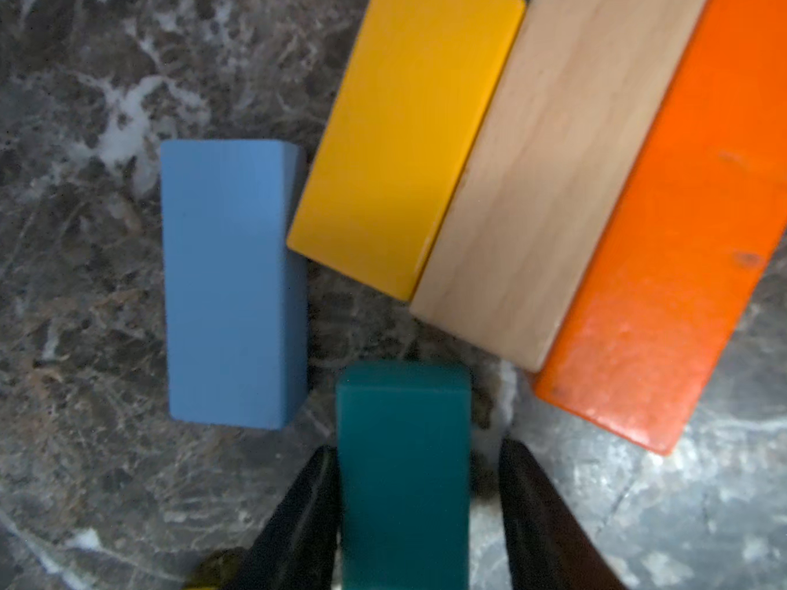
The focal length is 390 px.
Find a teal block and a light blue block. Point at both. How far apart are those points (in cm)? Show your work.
Teal block: at (404, 474), depth ≈ 8.4 cm
Light blue block: at (229, 282), depth ≈ 8.6 cm
Gap in the image plane ≈ 5.5 cm
Depth gap = 8.6 − 8.4 = 0.2 cm
Distance = √(gap in the image plane² + depth gap²) = √(5.5² + 0.2²) = 5.5 cm
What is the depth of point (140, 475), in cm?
11.0
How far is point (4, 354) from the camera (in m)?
0.112
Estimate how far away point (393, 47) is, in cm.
7.7
